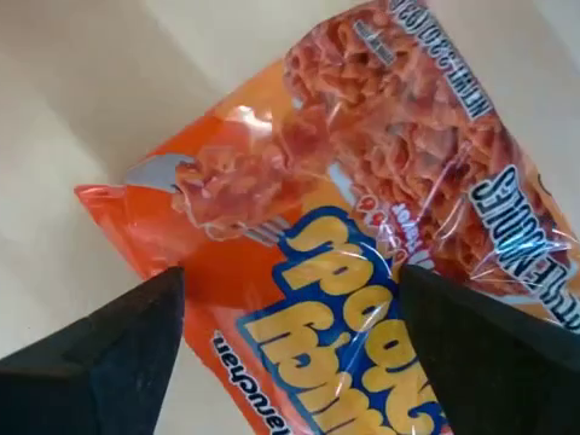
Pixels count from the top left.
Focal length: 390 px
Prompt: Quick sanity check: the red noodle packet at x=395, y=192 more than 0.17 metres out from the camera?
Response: no

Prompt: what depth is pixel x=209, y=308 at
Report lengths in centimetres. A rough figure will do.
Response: 11 centimetres

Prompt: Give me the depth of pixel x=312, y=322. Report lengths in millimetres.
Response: 107 millimetres

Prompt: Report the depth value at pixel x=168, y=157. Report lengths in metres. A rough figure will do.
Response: 0.10 metres

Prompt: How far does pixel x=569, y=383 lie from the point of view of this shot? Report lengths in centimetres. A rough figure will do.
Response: 6 centimetres

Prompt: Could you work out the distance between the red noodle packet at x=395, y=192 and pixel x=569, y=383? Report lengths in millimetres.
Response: 57 millimetres

